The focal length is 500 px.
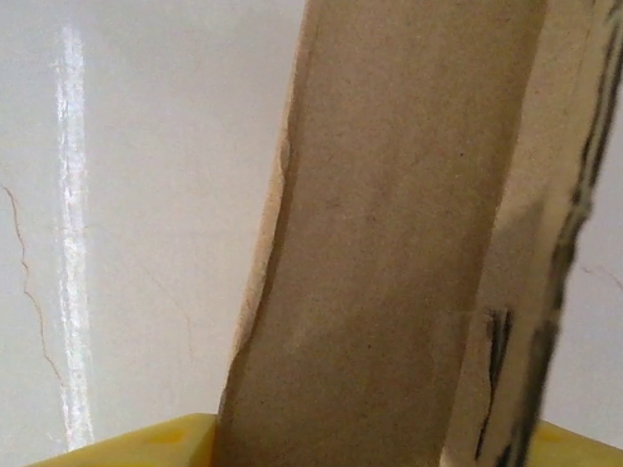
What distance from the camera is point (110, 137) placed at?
0.781 feet

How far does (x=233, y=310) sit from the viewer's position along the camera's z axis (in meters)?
0.239

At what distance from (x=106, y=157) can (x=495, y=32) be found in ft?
0.653

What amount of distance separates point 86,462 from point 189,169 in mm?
182

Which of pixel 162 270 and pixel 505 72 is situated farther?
pixel 162 270

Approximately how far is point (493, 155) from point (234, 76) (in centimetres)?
18.2

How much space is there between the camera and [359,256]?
8.5 cm

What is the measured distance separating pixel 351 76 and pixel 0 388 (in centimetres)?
23.3

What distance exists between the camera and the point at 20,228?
235mm

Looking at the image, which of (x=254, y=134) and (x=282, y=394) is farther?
(x=254, y=134)

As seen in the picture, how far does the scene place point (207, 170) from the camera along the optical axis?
0.240m

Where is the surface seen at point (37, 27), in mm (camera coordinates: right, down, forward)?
(-125, -94, 238)

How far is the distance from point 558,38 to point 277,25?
0.599 feet

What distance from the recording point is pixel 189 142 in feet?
0.787

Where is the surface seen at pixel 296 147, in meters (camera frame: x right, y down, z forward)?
(-0.002, -0.015, 0.087)

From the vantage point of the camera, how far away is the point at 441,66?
0.086 metres

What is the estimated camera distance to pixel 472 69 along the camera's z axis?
85 millimetres

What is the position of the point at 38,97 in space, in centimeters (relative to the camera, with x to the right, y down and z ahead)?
(-12.5, -6.2, 23.7)

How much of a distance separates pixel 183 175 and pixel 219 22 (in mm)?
75

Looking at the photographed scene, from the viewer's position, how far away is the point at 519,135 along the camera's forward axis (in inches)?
3.30
